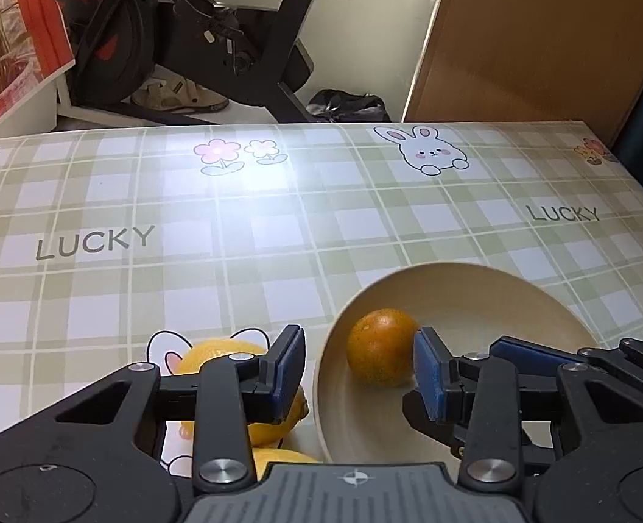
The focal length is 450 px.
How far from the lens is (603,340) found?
28.2cm

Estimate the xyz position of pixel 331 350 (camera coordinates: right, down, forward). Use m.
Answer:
(0.005, 0.047, 0.236)

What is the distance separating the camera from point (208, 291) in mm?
279

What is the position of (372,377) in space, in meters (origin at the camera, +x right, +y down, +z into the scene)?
(0.026, 0.061, 0.233)

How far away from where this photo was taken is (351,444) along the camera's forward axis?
0.715ft

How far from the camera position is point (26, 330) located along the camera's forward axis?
236 mm

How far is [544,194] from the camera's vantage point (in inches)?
15.49

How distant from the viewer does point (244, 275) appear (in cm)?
29.0

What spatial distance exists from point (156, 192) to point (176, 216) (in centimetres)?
3.1

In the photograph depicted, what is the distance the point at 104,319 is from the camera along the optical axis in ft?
0.831

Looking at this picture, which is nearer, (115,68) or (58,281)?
(58,281)

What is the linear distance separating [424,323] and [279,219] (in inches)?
5.01

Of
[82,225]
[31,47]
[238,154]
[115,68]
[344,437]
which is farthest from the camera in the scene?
[115,68]

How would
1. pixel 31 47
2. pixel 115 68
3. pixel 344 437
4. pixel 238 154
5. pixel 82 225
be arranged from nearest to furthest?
pixel 344 437 < pixel 82 225 < pixel 238 154 < pixel 31 47 < pixel 115 68

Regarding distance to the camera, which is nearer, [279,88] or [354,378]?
[354,378]

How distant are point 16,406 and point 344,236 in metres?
0.246

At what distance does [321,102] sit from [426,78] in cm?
63.5

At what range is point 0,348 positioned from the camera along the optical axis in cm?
22.4

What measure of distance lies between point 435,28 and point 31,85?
2.854 feet

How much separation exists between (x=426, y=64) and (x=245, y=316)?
1.466ft

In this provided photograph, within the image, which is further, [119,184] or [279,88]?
[279,88]

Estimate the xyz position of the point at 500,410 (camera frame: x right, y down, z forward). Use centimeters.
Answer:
(3.2, 2.8, 7.6)

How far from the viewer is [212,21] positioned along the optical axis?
2.263ft
